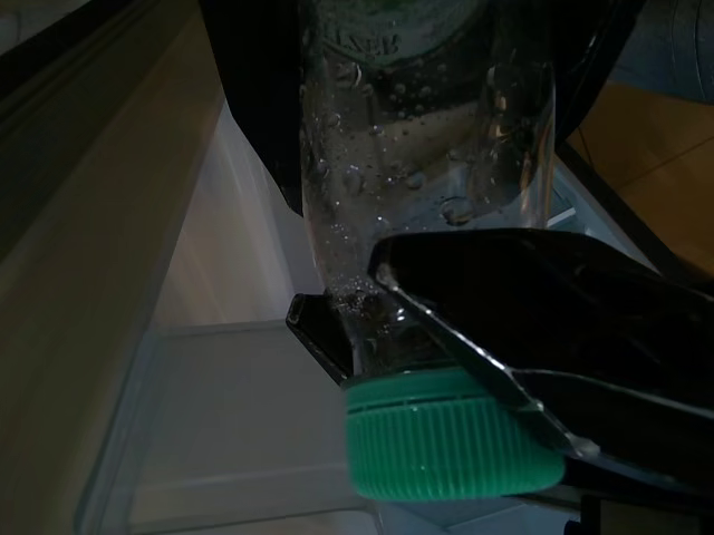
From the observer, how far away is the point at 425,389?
6.2 centimetres

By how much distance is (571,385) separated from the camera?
0.061 meters

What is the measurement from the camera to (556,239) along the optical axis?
6.8cm

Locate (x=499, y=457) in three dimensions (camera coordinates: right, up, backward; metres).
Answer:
(0.020, -0.026, -0.063)

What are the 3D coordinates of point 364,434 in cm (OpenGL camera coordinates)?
(0.1, -2.4, -6.6)

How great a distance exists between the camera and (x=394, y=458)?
0.066 meters

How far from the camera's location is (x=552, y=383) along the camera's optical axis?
6.1 centimetres

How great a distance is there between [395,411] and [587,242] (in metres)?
0.040

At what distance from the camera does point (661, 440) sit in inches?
2.37

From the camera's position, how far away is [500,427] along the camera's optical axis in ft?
0.209

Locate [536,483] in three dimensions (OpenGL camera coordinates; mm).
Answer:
(27, -31, -65)

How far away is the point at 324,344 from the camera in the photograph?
11.9cm

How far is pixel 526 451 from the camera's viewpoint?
6.5cm
